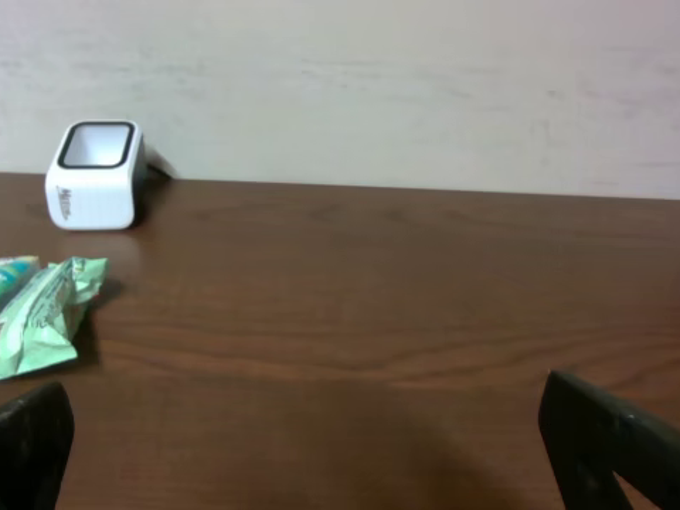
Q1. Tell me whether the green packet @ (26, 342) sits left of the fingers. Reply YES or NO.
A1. YES

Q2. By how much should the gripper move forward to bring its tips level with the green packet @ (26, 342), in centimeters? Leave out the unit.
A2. 17.4

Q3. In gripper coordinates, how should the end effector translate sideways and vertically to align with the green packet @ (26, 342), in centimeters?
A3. left 17.8 and down 10.5

